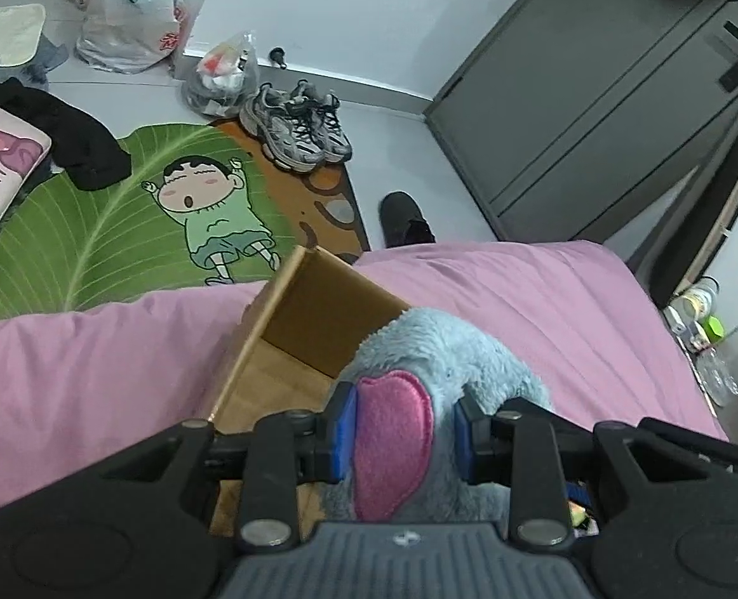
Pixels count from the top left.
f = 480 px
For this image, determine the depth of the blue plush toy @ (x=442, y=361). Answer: 13.9 cm
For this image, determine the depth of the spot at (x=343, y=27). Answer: 111.1 cm
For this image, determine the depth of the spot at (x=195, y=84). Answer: 96.3 cm
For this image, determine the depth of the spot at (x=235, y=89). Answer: 96.0 cm
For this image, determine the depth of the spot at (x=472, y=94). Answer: 140.8 cm
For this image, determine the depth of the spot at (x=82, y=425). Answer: 19.9 cm
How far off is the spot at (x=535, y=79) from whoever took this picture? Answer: 122.2 cm
